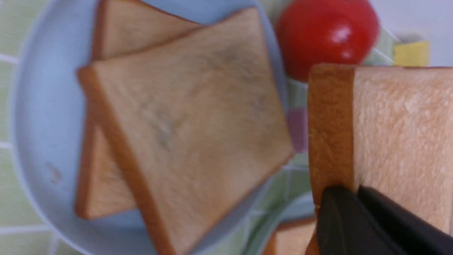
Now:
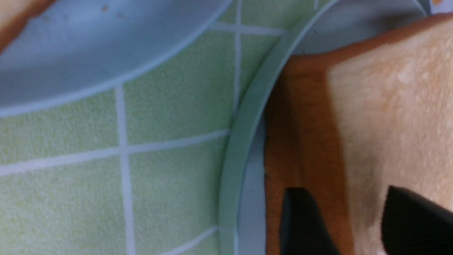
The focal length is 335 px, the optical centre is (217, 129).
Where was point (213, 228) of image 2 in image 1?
out of view
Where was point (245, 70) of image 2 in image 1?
[246, 232]
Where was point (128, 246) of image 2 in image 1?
out of view
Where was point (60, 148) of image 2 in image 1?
out of view
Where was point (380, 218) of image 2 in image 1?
on the gripper
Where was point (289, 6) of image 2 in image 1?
[267, 196]
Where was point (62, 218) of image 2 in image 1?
out of view
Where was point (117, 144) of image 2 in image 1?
out of view
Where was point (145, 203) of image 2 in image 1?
out of view
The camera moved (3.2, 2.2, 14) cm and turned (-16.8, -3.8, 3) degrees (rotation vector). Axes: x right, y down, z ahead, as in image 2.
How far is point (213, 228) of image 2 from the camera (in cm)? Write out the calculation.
In image 1: out of view, so can't triangulate
Depth ≈ 13.4 cm
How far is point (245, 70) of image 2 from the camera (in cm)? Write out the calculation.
In image 1: (246, 232)
Lens distortion: small
With the camera's turn undone = (246, 232) rotated by (16.8, 3.8, -3) degrees = (270, 129)
Disparity in y = 129 - 70 = 59 px
Pixels from centre = 129 - 129 = 0 px
Depth = (focal length · move down - pixels from centre · move ahead) / disparity = (335 · 2.2 - 0 · 14) / 59 = (737 - 0) / 59 = 737 / 59 = 12.5 cm
